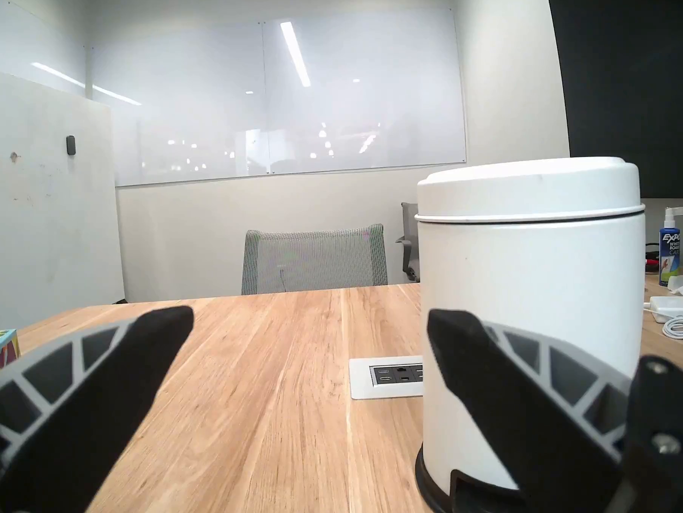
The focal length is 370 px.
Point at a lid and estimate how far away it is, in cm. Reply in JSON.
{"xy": [561, 187], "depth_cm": 19.9}
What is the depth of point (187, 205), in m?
2.912
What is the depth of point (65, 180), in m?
2.233
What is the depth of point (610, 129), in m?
1.047
